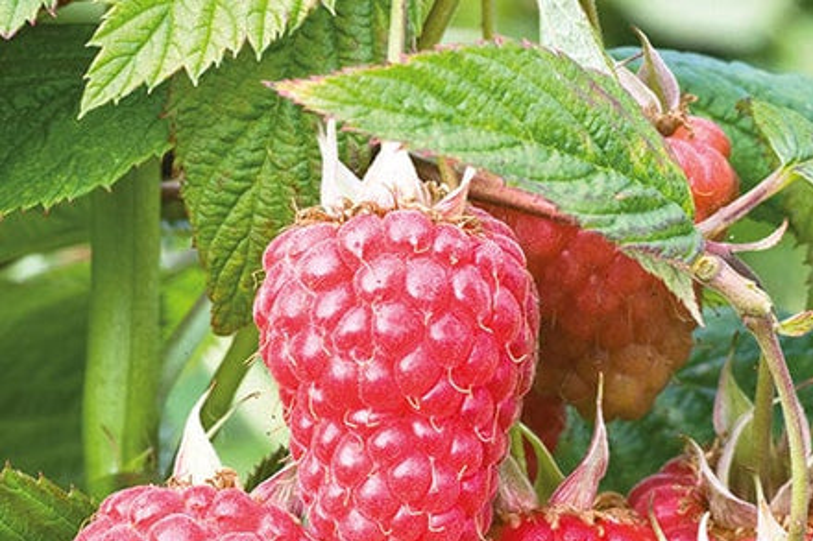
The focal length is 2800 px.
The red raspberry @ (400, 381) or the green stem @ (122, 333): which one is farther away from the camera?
Looks like the green stem.
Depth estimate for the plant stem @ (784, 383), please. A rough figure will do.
24 cm or so.
